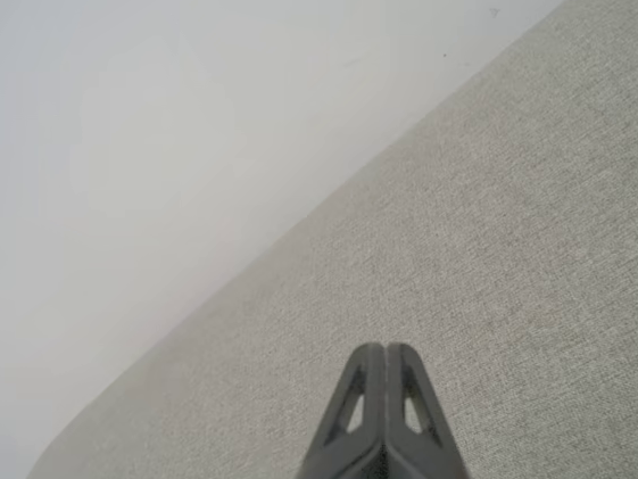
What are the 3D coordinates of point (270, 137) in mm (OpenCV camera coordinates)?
(-56, -119, 669)

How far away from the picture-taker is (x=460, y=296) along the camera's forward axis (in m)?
0.263

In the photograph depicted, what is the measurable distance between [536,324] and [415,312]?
7.2 centimetres

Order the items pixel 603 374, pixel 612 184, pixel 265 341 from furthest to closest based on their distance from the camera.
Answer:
pixel 265 341, pixel 612 184, pixel 603 374

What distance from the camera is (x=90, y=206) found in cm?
67.7

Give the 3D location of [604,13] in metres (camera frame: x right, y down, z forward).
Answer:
(0.173, -0.138, 0.327)

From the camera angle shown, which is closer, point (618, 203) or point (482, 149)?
point (618, 203)

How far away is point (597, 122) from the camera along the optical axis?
26.4 cm

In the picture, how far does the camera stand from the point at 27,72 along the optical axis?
61.3 cm

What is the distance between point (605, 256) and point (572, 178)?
0.173 feet

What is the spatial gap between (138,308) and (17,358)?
154 millimetres

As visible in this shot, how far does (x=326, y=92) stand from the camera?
637mm

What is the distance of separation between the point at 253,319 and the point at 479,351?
217 millimetres

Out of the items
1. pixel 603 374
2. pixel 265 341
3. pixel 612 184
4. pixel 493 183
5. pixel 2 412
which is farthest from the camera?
pixel 2 412

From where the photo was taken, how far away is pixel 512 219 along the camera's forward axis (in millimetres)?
268

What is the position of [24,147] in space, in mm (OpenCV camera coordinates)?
(-314, -98, 635)

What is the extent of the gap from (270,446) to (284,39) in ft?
1.451

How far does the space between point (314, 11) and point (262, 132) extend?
147 mm

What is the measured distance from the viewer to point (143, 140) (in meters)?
0.663

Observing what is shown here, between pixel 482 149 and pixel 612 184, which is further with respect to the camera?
pixel 482 149

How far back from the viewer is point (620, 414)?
17.7 cm

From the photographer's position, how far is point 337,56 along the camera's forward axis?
0.616m

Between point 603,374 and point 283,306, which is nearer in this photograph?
point 603,374
